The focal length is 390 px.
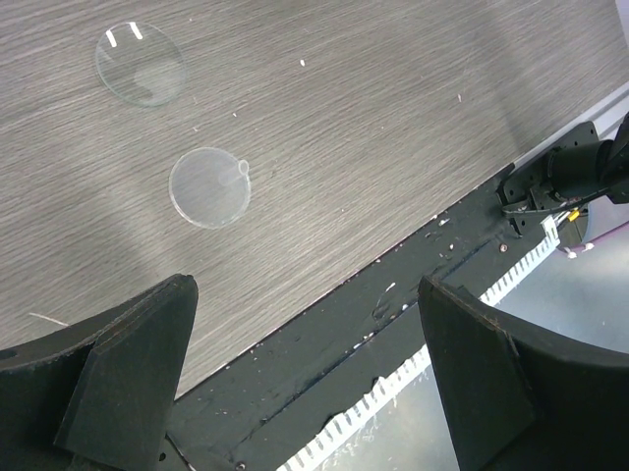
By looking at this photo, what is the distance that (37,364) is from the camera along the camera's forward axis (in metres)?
0.065

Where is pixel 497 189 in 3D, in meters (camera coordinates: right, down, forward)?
(0.210, -0.055, 0.442)

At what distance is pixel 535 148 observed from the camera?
47.2cm

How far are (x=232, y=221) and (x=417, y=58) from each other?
254mm

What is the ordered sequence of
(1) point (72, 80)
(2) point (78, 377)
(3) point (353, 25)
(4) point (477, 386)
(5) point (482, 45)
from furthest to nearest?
(5) point (482, 45)
(3) point (353, 25)
(1) point (72, 80)
(4) point (477, 386)
(2) point (78, 377)

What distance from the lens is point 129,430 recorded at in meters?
0.095

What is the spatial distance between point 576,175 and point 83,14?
0.491 m

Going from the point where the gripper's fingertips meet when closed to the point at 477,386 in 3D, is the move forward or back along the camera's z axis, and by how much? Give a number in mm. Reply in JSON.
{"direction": "back", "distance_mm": 51}

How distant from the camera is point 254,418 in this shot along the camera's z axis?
319 millimetres

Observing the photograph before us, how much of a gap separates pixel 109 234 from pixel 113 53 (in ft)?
0.426

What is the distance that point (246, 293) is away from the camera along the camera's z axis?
31.7 cm

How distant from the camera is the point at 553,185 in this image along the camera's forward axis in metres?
0.457

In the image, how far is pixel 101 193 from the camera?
0.890 ft

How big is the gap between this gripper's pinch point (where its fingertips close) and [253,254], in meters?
0.177

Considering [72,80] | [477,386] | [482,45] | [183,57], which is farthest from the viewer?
[482,45]

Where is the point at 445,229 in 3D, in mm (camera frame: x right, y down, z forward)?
(138, -9, 409)

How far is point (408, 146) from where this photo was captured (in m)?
0.388

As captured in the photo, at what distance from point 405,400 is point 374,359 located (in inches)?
2.36

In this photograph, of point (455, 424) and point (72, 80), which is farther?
point (72, 80)

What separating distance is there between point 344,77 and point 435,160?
12.9 centimetres

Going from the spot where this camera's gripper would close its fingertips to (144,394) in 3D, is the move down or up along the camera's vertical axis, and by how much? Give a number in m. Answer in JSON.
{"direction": "down", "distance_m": 0.024}

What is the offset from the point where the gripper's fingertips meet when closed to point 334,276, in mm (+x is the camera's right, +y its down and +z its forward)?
(21, 17, 203)

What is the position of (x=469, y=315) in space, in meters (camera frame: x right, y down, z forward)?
(0.041, 0.021, 0.103)

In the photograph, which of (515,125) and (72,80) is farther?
(515,125)

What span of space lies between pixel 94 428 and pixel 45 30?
286 mm

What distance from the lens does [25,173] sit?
25.2cm
